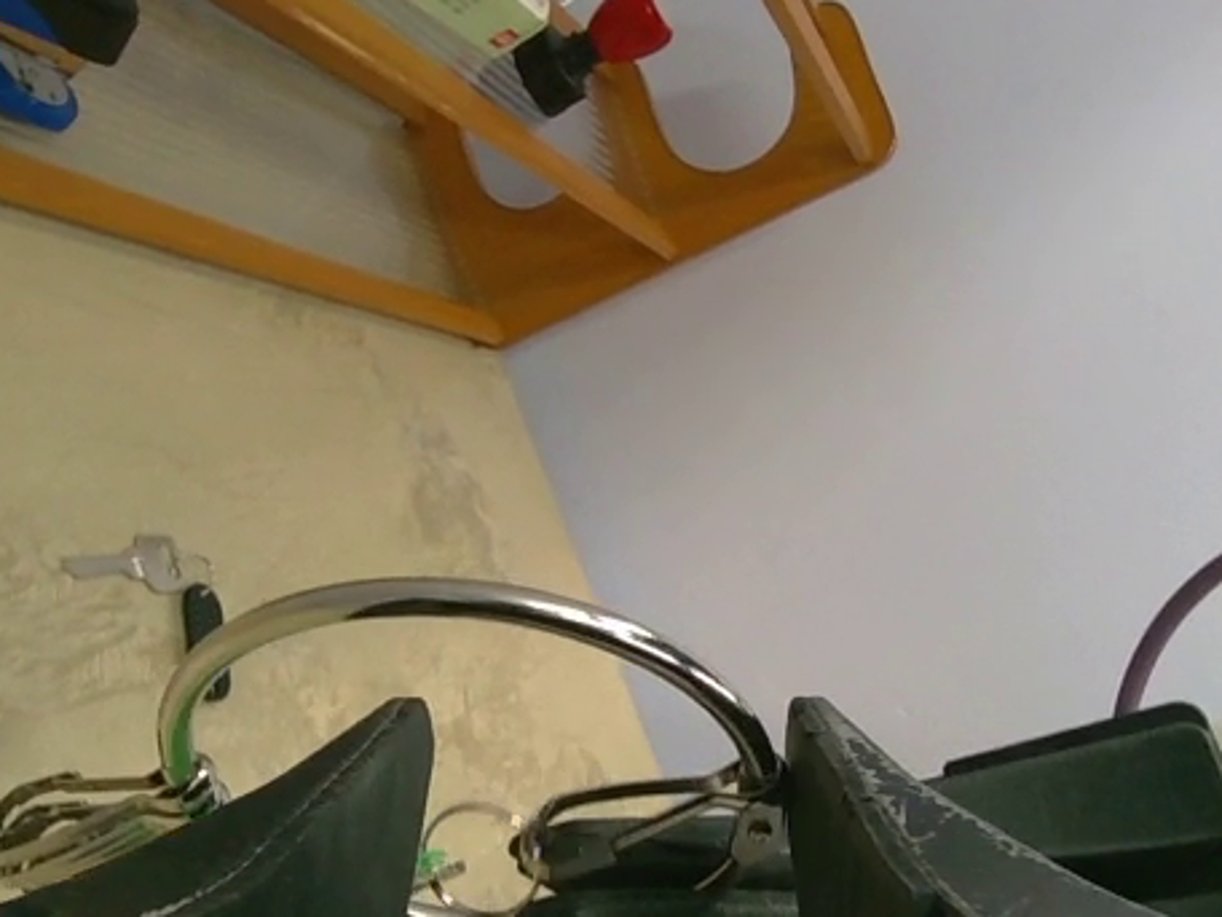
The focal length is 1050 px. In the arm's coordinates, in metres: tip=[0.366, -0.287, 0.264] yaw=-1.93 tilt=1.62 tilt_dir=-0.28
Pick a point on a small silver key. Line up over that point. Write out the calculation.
Small silver key: pixel (154, 561)
Spot straight below the gripper: left of the picture
Gap right in the picture ≈ 0.041 m
Gap up in the picture ≈ 0.206 m
Picture right, in the arm's axes = (cos(yaw), sin(yaw)) = (cos(-1.93), sin(-1.93)) = (-0.352, -0.936)
Picture up, in the arm's axes = (-sin(yaw), cos(yaw)) = (0.936, -0.352)
Move = gap right · picture right + gap up · picture up = 0.041 · (-0.352, -0.936) + 0.206 · (0.936, -0.352) = (0.178, -0.111) m
New position = tip + move = (0.366, -0.287) + (0.178, -0.111) = (0.544, -0.398) m
Length of the move = √(0.178² + (-0.111)²) = 0.210 m
Lined up before the move (within 0.02 m)? 0.210 ≥ 0.02, so no
